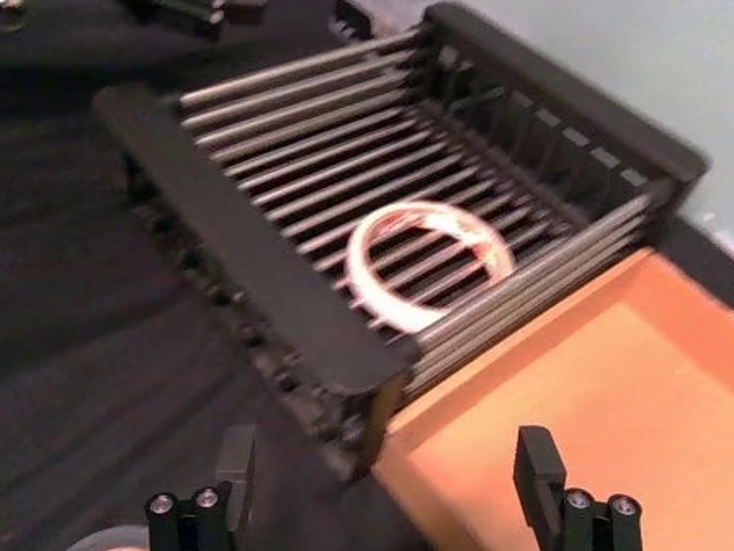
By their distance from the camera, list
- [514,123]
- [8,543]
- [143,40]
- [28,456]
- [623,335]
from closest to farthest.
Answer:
[8,543] → [28,456] → [623,335] → [514,123] → [143,40]

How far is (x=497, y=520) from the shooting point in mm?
288

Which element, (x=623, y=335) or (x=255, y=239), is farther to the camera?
(x=623, y=335)

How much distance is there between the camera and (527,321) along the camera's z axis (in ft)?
1.062

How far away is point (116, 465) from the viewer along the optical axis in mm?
284

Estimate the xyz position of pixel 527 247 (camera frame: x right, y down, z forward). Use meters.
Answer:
(0.102, -0.018, 0.411)

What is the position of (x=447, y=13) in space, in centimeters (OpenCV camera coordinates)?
(5.5, -18.1, 43.8)

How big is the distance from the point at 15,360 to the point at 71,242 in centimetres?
8.2

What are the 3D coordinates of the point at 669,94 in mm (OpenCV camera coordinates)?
(209, -125, 438)

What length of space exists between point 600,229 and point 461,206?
12.5 cm

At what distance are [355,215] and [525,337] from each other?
0.470 ft

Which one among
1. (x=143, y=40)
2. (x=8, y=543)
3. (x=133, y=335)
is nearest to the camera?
(x=8, y=543)

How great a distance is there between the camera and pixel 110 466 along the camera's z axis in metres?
0.283

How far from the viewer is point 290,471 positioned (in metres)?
0.293

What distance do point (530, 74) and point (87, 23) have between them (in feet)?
1.244

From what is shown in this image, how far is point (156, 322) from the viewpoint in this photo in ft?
1.109

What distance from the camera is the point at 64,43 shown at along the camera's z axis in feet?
1.681

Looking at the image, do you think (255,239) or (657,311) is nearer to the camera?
(255,239)

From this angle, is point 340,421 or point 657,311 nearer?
point 340,421

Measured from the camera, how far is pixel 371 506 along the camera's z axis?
0.286m

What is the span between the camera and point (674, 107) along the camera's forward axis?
0.438 m

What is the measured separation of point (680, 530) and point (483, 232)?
0.596 ft

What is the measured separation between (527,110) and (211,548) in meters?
0.352
